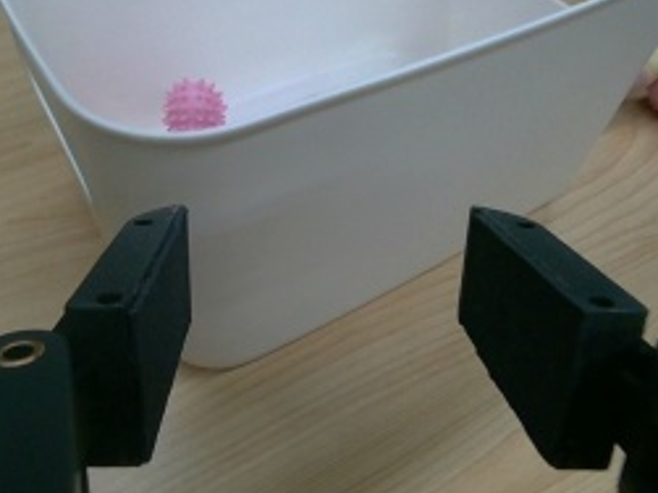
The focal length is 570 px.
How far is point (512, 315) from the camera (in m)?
0.087
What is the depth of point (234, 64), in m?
0.344
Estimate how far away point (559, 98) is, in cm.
21.4
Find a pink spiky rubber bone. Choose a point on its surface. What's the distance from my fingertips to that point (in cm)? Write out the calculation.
Where the fingertips would meet: pixel (321, 255), depth ~ 11.4 cm
Pink spiky rubber bone: pixel (192, 100), depth ~ 28.1 cm
Ahead = object depth - fingertip depth = 28.1 - 11.4 = 16.7 cm
Right of the fingertips ~ -4.9 cm
Down from the fingertips ~ -6.5 cm
Distance = sqrt(ahead**2 + right**2 + down**2) = sqrt(16.7**2 + (-4.9)**2 + (-6.5)**2) = 18.6 cm
